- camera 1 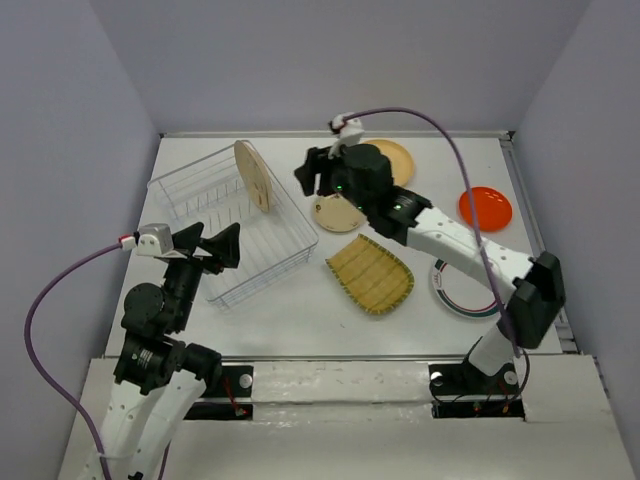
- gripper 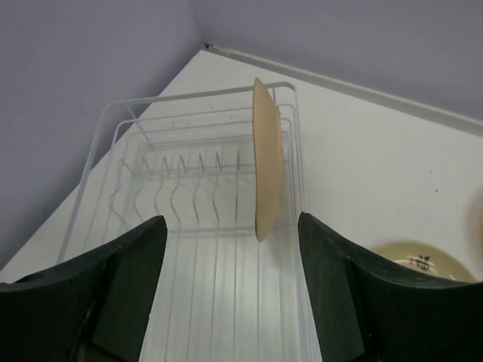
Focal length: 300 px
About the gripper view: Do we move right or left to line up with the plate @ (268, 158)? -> right
